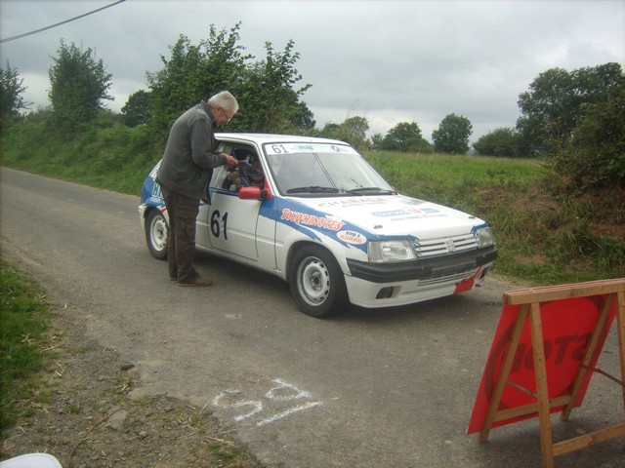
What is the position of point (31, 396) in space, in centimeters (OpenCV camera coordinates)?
(-183, 106, 369)

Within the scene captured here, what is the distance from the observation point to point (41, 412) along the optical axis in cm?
350

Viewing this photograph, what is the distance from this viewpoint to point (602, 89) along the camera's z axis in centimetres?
3200

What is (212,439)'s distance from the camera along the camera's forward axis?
10.5 feet

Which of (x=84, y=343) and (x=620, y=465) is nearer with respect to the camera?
(x=620, y=465)

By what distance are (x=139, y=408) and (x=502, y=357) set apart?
2223 millimetres

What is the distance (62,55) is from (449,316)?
2576cm

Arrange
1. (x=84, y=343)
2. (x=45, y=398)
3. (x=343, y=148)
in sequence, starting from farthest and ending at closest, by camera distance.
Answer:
(x=343, y=148) → (x=84, y=343) → (x=45, y=398)

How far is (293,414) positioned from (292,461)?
0.51 meters

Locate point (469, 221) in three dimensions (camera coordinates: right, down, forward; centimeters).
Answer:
(156, -12, 563)

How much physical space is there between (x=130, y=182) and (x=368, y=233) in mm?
13818

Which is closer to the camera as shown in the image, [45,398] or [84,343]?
[45,398]

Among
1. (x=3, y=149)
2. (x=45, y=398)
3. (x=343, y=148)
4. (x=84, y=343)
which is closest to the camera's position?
(x=45, y=398)

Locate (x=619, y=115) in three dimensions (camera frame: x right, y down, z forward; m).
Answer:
(4.60, -1.78, 8.49)

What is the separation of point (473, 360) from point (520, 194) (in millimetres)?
5827

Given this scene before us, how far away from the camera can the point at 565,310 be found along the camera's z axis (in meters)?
3.16

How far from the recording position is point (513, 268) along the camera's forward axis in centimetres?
774

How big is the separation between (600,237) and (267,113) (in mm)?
8927

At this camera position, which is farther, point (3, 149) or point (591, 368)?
point (3, 149)

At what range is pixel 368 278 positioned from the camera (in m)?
4.87

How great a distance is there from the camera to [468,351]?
4.68 metres

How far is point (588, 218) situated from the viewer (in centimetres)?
835

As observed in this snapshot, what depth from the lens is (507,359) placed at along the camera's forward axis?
3.04m
